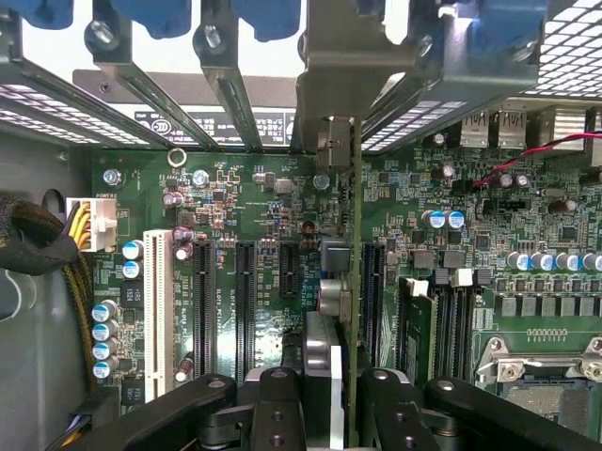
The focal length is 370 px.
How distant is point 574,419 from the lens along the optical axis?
0.637ft

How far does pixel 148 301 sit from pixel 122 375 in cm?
4.4

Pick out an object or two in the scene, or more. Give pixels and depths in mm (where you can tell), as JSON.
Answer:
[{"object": "thin dark-green gpu card", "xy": [350, 282]}, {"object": "green motherboard", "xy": [254, 216], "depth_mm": 181}]

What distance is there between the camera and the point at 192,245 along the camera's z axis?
0.574 feet

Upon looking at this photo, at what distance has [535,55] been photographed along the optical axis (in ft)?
0.24

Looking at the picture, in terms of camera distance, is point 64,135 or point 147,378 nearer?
point 64,135

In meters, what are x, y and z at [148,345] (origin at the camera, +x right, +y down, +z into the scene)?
(-0.070, 0.053, 0.170)

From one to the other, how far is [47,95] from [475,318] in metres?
0.20

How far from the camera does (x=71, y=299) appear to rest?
173 mm

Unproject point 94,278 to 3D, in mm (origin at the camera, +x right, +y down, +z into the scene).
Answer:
(-100, 24, 178)

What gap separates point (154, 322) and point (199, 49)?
135mm

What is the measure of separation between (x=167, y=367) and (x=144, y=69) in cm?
14.1

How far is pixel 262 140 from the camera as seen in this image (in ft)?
0.55

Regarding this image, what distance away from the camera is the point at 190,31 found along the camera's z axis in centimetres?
6.8

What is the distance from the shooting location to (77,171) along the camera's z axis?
173 mm

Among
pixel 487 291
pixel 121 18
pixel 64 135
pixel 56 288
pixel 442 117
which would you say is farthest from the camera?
pixel 487 291

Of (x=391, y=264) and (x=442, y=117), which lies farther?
(x=391, y=264)

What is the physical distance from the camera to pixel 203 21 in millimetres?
68
